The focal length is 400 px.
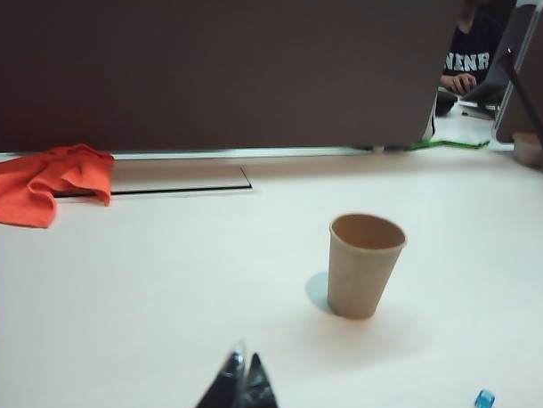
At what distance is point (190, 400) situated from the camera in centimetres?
31.4

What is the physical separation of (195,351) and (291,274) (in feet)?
0.487

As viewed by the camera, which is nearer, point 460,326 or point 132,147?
point 460,326

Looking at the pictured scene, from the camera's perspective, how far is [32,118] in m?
0.633

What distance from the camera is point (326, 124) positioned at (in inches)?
30.77

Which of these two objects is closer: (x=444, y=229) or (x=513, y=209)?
(x=444, y=229)

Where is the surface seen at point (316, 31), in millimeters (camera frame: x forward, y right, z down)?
(687, 76, -291)

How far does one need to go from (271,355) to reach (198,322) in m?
0.079

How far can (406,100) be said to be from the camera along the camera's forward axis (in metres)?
0.806

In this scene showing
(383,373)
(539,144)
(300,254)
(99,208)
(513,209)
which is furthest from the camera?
(539,144)

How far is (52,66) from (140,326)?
43.6 cm

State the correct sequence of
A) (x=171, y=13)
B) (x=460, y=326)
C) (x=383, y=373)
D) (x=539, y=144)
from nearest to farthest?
(x=383, y=373)
(x=460, y=326)
(x=171, y=13)
(x=539, y=144)

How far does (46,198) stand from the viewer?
1.772 feet

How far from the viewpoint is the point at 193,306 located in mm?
406

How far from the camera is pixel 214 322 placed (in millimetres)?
390

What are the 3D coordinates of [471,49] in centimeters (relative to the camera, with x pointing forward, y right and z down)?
(190.3, 94.5, -73.1)

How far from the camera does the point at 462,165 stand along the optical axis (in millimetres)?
846

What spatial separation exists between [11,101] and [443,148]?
855 mm

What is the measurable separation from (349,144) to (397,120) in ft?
0.365

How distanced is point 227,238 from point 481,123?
0.973 meters

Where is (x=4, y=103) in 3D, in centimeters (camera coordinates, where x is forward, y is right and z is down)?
(61.2, -39.5, -14.8)

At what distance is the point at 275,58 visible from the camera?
690 mm

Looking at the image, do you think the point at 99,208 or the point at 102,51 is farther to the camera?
the point at 102,51
